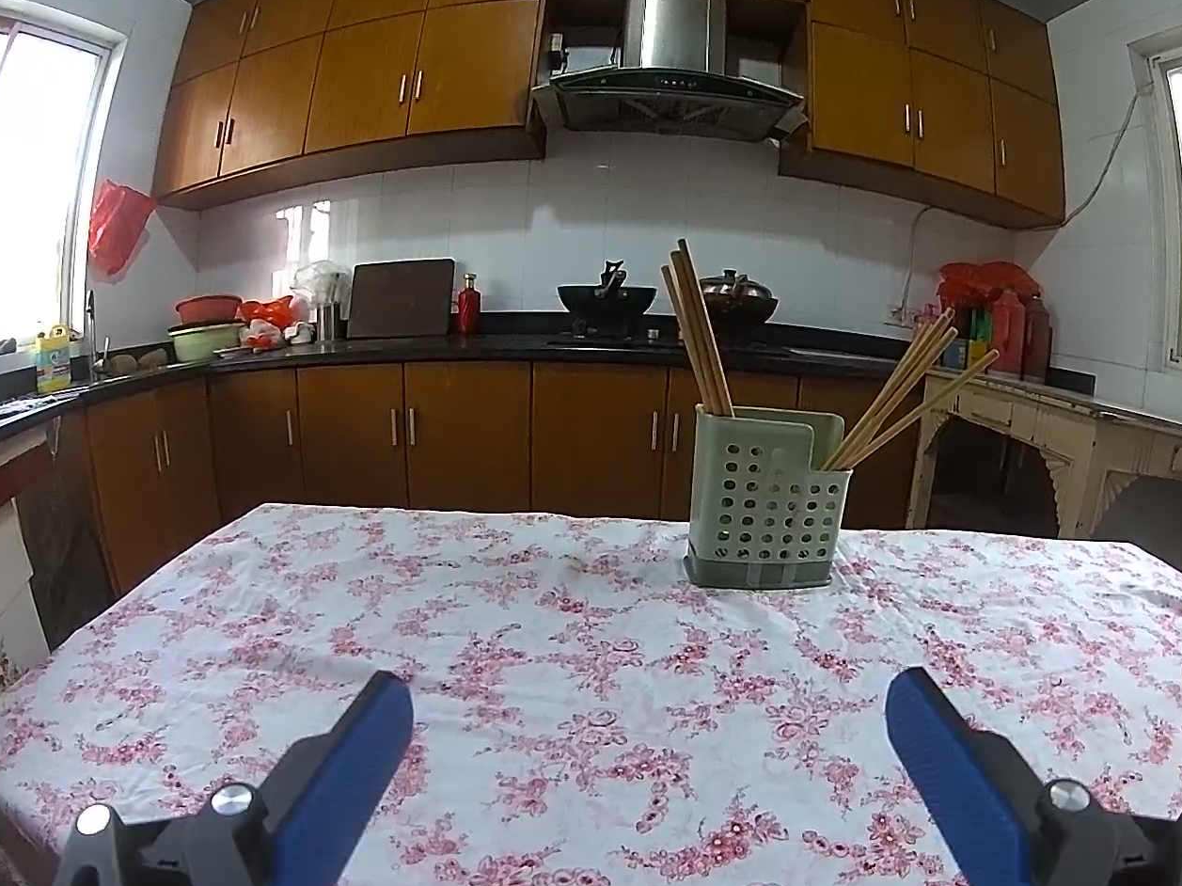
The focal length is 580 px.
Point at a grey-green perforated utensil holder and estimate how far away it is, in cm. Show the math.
Position in the image: (765, 509)
Opposite edges: (692, 493), (843, 505)
Size in pixels = sqrt((843 - 692)**2 + (505 - 493)**2) = 151 px
True size ~ 13.0 cm
Depth = focal length * true size / size in pixels = 580 * 13.0 / 151 = 49.9 cm
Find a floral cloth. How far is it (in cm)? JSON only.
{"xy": [651, 852], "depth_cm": 22.1}
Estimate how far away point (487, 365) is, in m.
1.530
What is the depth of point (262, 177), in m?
1.526
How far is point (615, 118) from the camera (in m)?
1.688
